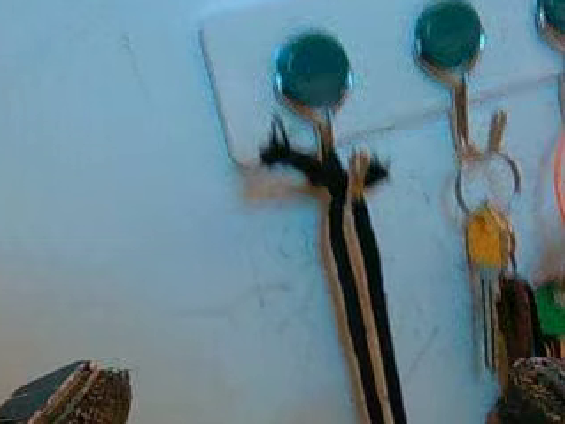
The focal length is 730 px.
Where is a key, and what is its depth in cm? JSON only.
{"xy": [491, 245], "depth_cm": 20.5}
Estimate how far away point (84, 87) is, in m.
0.166
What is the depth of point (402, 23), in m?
0.188
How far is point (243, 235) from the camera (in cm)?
18.4
